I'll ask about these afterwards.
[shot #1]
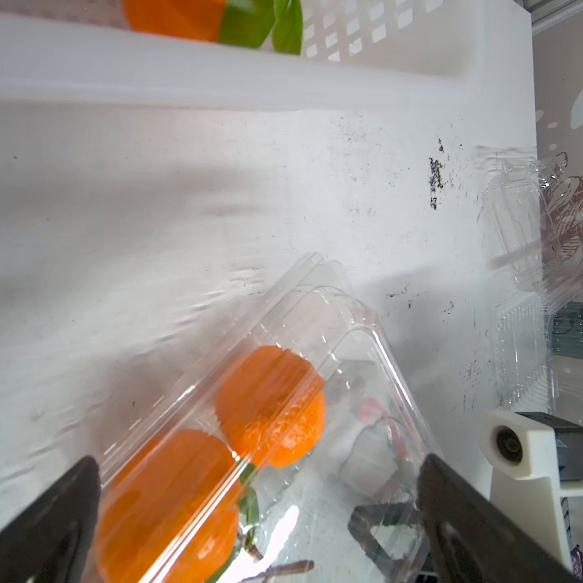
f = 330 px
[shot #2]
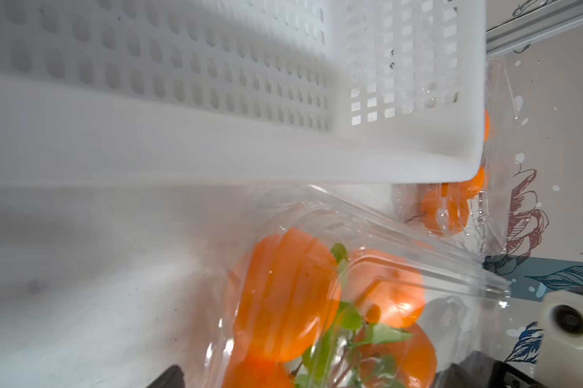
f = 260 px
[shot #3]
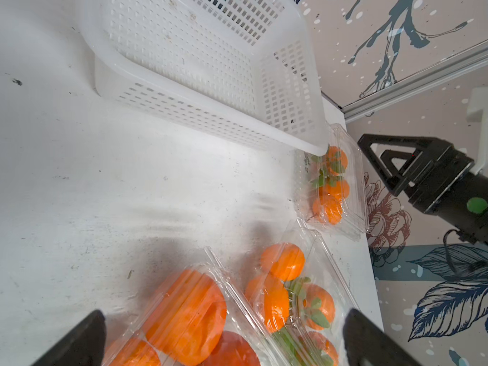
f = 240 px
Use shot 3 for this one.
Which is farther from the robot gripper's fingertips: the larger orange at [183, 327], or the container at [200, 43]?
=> The container.
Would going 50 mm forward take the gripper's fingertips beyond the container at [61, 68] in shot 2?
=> No.
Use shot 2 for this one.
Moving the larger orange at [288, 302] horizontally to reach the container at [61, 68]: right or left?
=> Left.
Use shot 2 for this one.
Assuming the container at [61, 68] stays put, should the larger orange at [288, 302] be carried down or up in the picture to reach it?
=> Up.
